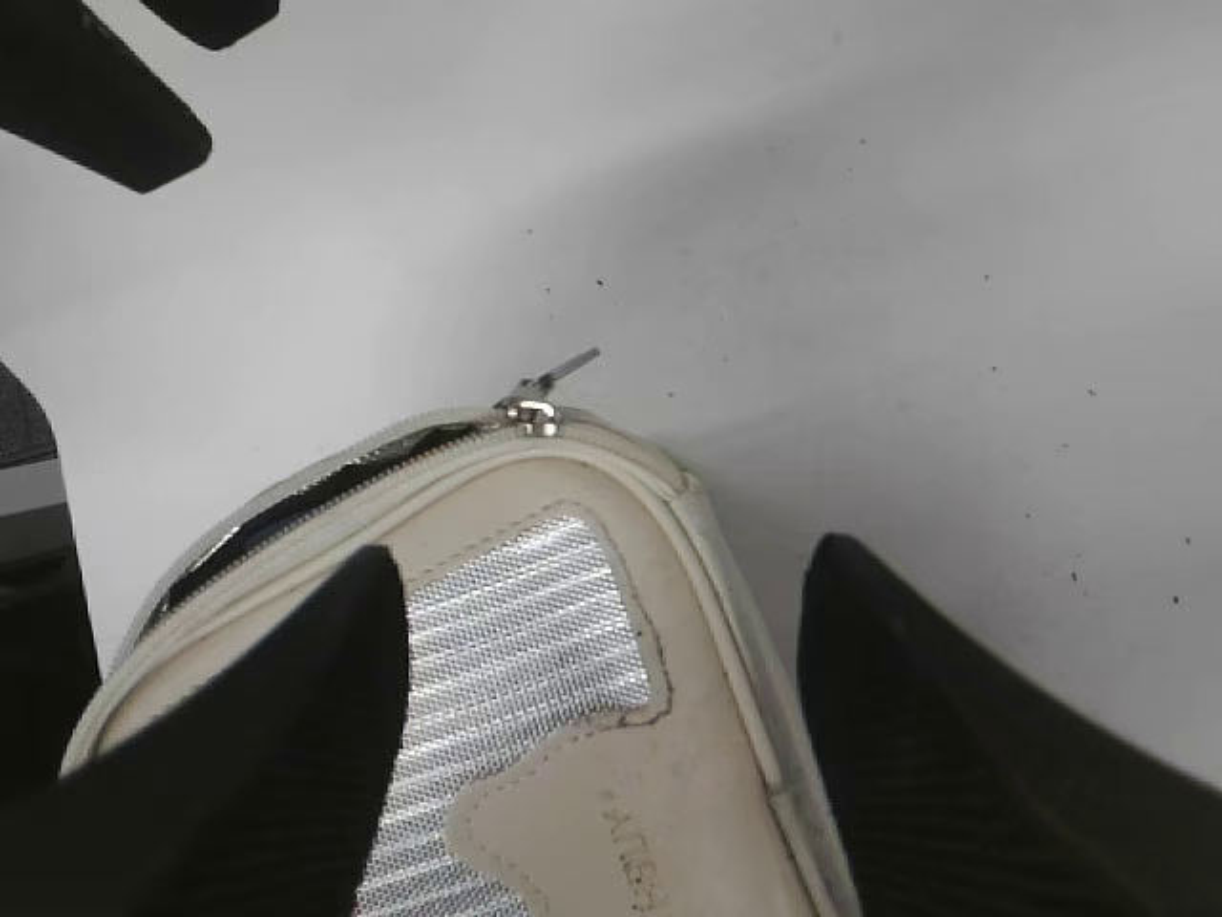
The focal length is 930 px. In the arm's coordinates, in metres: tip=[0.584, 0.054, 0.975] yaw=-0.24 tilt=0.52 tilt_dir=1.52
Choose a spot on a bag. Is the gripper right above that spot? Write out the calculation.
Bag: pixel (604, 763)
Going straight down, the gripper lands at: (631, 583)
Offset right in the picture ~ -0.005 m
Offset up in the picture ~ -0.032 m
Picture right, in the arm's axes = (cos(yaw), sin(yaw)) = (cos(-0.24), sin(-0.24)) = (0.971, -0.238)
Picture up, in the arm's axes = (-sin(yaw), cos(yaw)) = (0.238, 0.971)
Move = offset right * picture right + offset up * picture up = -0.005 * (0.971, -0.238) + (-0.032) * (0.238, 0.971) = (-0.012, -0.030) m
Target = tip + move = (0.584, 0.054) + (-0.012, -0.030) = (0.572, 0.024) m
Distance to move = sqrt((-0.012)**2 + (-0.030)**2) = 0.032 m
Lined up (within 0.02 m)? 0.032 >= 0.02, so no
